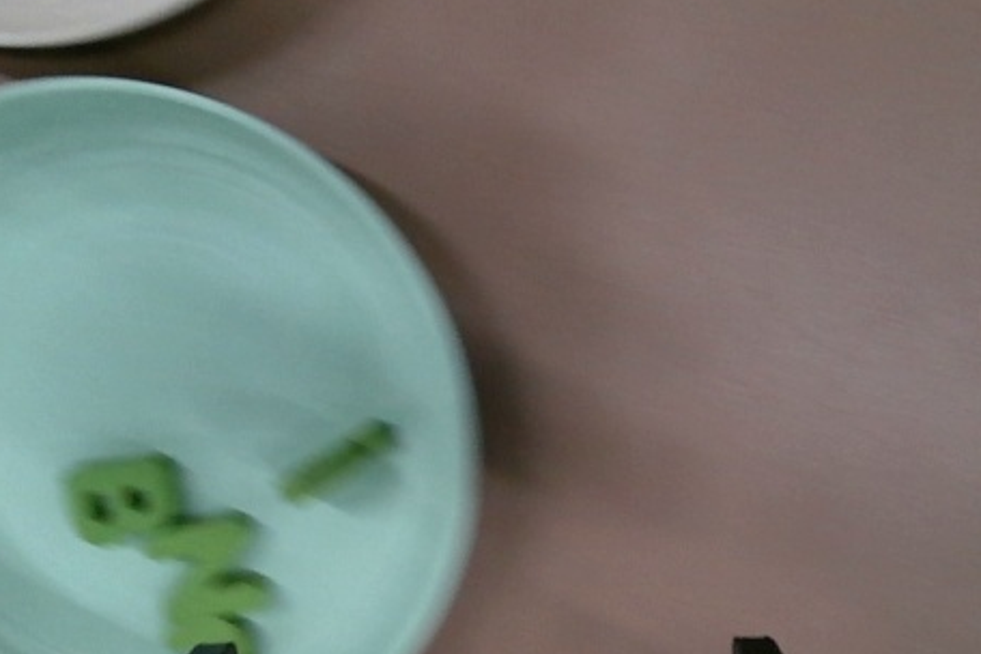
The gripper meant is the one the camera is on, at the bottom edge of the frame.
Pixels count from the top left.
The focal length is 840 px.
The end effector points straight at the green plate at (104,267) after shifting 4.6 inches to the left and 2.9 inches up.
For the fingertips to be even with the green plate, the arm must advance 3.4 inches.
